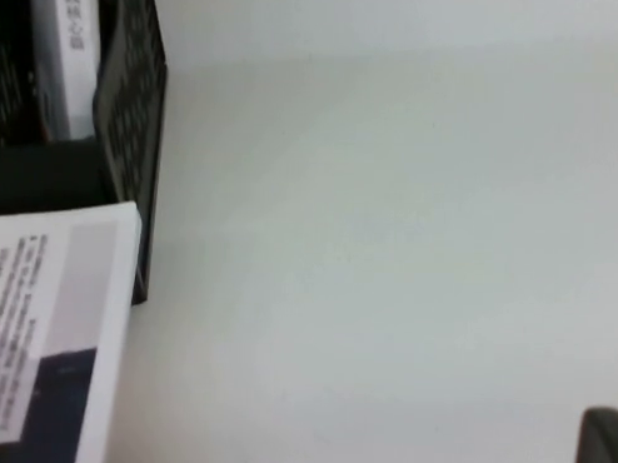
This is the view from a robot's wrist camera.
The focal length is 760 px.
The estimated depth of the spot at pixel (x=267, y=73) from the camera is 22.1 inches.
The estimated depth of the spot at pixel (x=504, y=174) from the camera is 17.6 inches.
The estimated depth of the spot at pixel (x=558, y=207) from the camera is 16.5 inches.
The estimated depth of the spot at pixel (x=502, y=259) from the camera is 15.3 inches.
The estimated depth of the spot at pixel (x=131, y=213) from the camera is 12.9 inches.
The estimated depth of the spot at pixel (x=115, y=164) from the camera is 13.6 inches.
